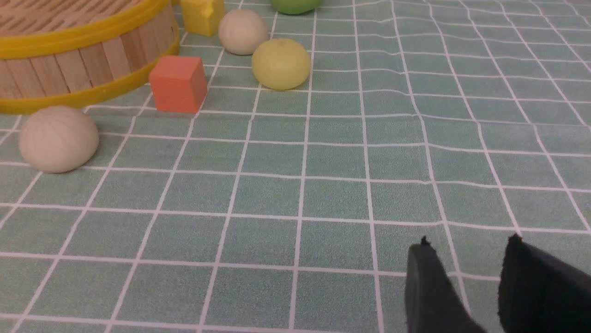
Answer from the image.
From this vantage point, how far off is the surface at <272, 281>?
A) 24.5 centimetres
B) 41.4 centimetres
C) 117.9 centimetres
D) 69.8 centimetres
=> A
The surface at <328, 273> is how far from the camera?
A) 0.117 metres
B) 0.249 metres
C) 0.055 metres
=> B
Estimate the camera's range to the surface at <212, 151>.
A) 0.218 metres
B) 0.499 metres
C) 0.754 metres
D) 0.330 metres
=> D
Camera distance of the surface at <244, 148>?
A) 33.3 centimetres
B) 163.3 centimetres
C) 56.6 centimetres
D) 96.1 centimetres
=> A
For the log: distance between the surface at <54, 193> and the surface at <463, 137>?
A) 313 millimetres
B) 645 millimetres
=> A
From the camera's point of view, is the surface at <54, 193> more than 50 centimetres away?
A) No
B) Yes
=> A
